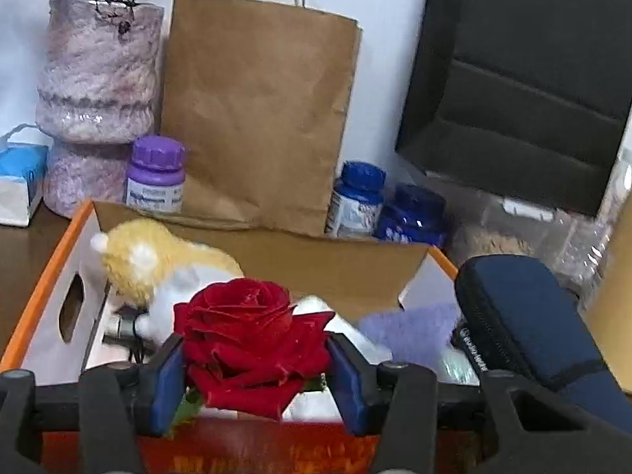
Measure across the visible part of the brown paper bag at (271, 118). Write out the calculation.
True size ≈ 20.8 cm
Edge pixels: (162, 105), (345, 128)
Apparent size = √((345 − 162)² + (128 − 105)²) = 184 px
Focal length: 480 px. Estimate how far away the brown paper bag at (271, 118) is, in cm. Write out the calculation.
Depth = focal length × true size ÷ apparent size = 480 × 20.8 ÷ 184 = 54.3 cm
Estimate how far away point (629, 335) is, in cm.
37.2
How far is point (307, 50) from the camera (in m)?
0.48
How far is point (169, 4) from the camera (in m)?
0.52
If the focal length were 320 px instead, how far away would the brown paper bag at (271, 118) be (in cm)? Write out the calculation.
Depth = focal length × true size ÷ apparent size = 320 × 20.8 ÷ 184 = 36.2 cm
